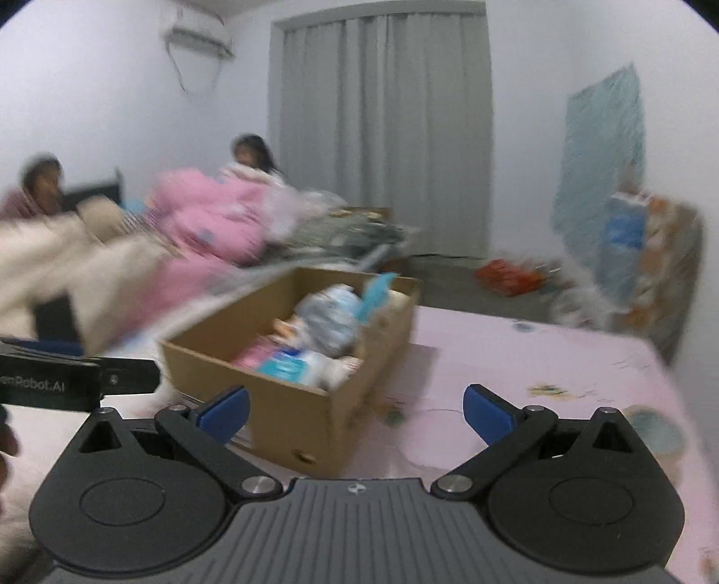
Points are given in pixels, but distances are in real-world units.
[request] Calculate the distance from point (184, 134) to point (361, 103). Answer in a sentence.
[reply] They're about 1.64 m apart.
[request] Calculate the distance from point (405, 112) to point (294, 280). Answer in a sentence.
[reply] They're about 2.70 m apart.
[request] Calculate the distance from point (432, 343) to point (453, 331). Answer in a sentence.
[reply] They're about 0.06 m apart.
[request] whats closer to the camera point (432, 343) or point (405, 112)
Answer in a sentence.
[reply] Point (432, 343) is nearer the lens.
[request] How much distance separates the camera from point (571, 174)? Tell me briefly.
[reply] Close to 1.85 m.
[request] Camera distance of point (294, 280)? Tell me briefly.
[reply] 0.55 m or so.
